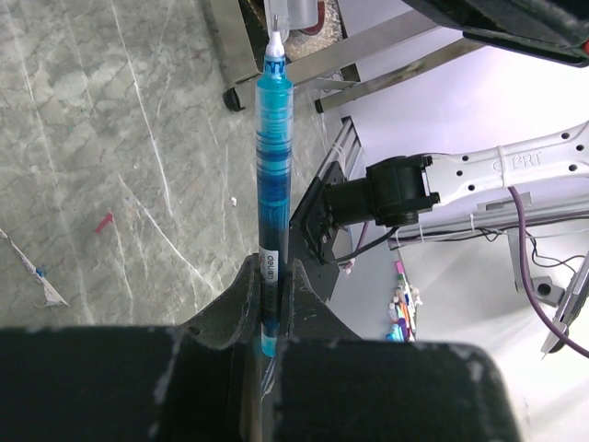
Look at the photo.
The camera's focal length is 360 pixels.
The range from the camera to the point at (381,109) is 72.3 centimetres.
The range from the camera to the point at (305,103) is 54.6 centimetres.
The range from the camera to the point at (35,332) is 3.4 centimetres.
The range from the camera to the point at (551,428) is 118.8 centimetres.
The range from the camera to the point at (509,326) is 103.9 centimetres.
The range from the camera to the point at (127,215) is 23.4 centimetres.
